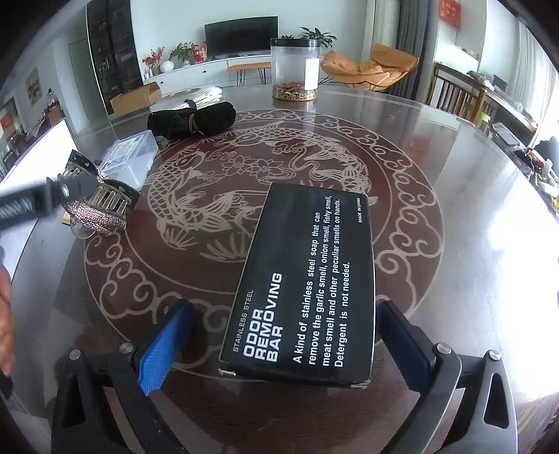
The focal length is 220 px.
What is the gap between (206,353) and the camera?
102mm

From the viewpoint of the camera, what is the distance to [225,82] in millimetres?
2066

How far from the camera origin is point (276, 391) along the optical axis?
0.09 m

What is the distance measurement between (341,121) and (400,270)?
23.8 centimetres

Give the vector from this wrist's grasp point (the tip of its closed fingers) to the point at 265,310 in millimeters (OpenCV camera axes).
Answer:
(-9, -6, -42)

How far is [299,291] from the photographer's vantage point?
94 millimetres

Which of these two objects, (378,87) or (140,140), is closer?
(140,140)

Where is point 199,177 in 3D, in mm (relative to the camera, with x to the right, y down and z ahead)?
(-81, -60, 191)

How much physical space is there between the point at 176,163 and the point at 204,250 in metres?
0.13

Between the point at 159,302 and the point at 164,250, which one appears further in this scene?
the point at 164,250

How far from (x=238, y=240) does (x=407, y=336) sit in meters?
0.12

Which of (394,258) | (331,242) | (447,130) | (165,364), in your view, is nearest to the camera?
(165,364)

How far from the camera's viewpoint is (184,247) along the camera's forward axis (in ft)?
0.47

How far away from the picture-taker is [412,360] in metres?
0.07

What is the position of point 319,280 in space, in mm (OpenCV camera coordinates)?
(17, 19, 97)

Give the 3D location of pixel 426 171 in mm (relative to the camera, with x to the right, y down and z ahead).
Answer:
(169, -80, 204)

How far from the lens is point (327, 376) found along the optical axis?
7.0cm

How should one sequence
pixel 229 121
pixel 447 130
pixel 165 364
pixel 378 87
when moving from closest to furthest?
pixel 165 364
pixel 229 121
pixel 447 130
pixel 378 87

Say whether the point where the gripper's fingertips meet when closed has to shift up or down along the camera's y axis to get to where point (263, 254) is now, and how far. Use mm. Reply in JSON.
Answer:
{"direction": "up", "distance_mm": 29}

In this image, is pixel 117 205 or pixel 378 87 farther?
pixel 378 87

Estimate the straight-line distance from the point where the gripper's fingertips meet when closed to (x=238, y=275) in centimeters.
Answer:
3.2

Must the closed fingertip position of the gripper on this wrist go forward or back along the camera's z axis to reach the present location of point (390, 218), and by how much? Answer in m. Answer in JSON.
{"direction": "forward", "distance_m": 0.030}

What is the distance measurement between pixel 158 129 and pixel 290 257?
9.92 inches

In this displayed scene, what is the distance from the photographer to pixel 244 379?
95mm

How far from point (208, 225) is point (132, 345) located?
0.347 feet

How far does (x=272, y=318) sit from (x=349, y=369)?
3.9 centimetres

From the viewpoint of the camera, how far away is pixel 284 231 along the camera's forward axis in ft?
0.37
